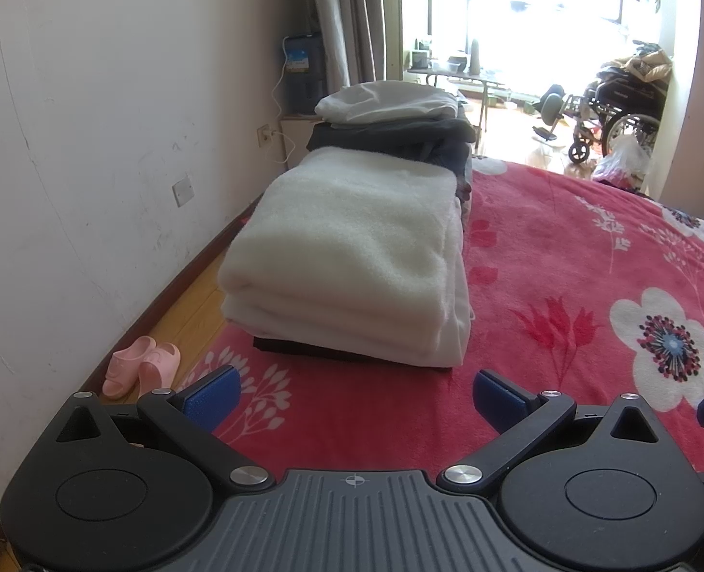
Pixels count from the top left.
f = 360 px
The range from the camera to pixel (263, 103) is 136 cm.
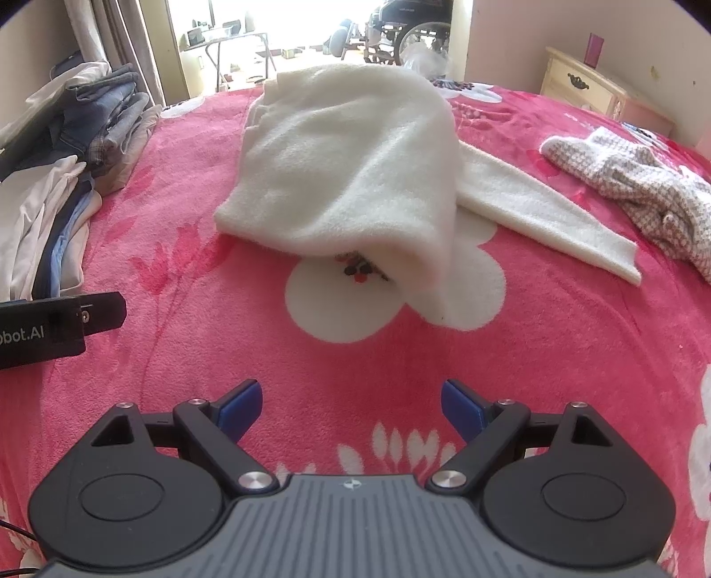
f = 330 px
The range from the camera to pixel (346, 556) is 4 cm.
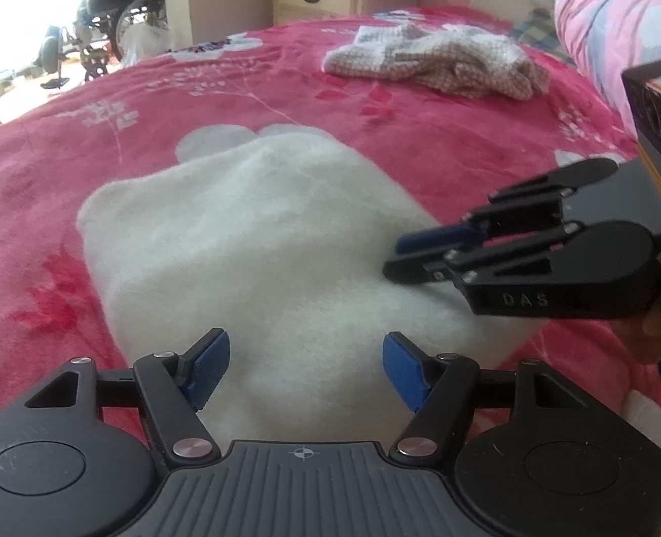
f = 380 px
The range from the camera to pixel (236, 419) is 14 cm.
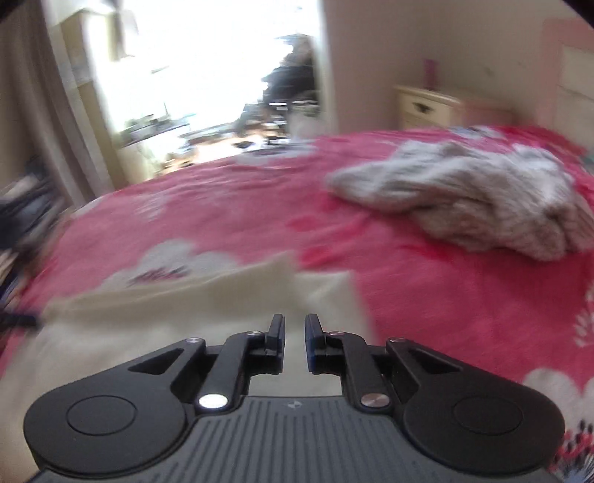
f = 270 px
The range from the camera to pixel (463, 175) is 28 cm.
